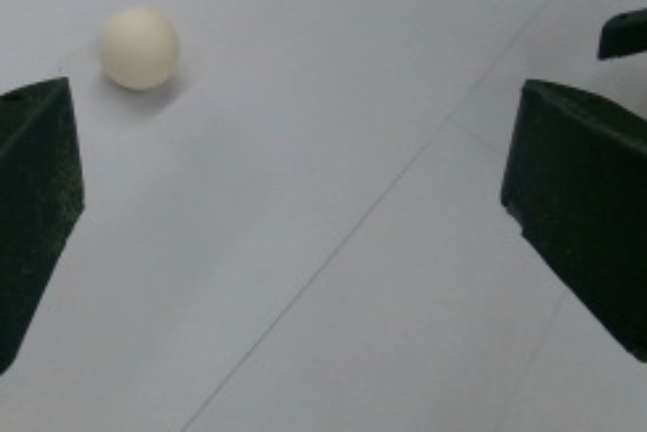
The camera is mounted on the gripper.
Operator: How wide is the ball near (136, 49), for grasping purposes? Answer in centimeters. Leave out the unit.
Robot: 3.9
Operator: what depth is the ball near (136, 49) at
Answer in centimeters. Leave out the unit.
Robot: 26.7
